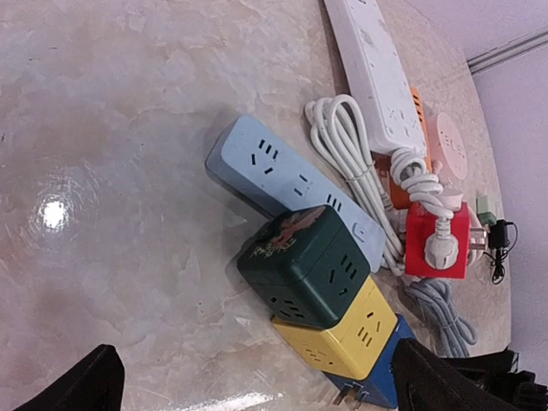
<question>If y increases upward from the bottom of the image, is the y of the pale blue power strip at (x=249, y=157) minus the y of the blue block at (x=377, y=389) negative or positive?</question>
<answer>Positive.</answer>
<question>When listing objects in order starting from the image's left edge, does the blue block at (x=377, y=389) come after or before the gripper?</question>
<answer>After.</answer>
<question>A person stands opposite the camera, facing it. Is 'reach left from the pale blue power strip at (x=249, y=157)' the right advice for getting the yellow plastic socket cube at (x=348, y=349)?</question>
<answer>Yes.</answer>
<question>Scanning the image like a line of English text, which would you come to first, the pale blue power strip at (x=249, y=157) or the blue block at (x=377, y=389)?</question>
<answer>The pale blue power strip.</answer>
